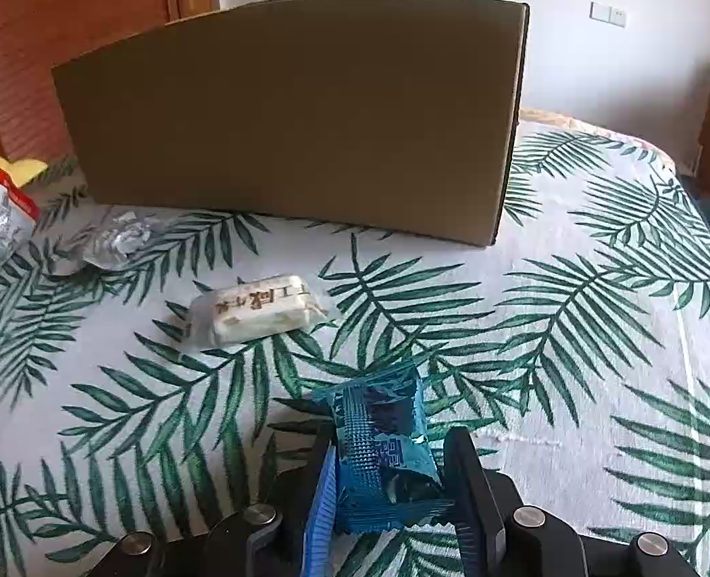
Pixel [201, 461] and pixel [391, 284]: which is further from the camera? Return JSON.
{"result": "pixel [391, 284]"}
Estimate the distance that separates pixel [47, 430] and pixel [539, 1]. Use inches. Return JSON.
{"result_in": 82.7}
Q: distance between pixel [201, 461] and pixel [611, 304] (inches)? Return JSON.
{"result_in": 7.5}
